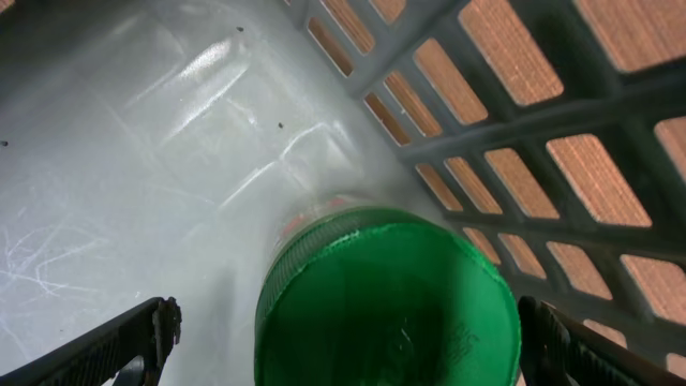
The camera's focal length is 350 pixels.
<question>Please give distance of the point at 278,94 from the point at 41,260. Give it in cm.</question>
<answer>about 12.3 cm</answer>
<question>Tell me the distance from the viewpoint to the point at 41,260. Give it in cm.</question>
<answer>about 14.5 cm</answer>
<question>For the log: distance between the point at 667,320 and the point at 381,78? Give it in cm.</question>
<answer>about 10.2 cm</answer>
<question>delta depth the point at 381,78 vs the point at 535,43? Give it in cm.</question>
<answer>about 5.6 cm</answer>
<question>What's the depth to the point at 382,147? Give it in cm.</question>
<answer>about 16.0 cm</answer>
